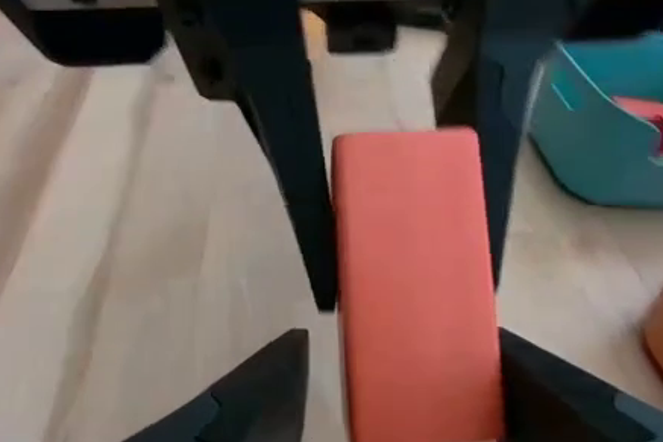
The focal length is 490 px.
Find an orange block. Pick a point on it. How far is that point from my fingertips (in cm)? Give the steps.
Where the fingertips would meet: at (395, 347), depth ≈ 10.9 cm
Orange block: at (421, 340), depth ≈ 9.0 cm
Ahead = object depth − fingertip depth = 9.0 − 10.9 = -1.9 cm
Right of the fingertips ≈ 0.3 cm
Down from the fingertips ≈ -0.4 cm
Total distance = √(ahead² + right² + down²) = √((-1.9)² + 0.3² + (-0.4)²) = 2.0 cm
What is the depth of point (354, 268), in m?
0.092
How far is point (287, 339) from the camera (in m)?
0.099
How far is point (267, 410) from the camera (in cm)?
7.4
